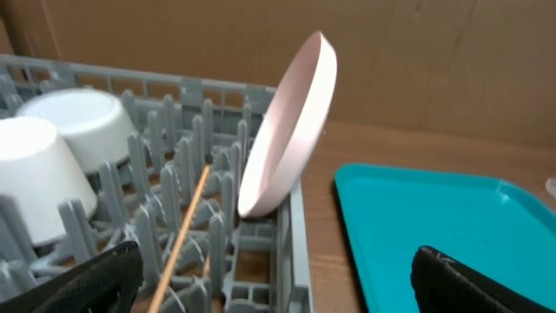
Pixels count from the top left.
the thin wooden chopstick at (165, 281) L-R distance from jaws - left: 8.9 cm
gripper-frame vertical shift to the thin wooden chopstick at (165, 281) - down: 11.3 cm
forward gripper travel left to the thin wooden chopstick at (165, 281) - 8.5 cm
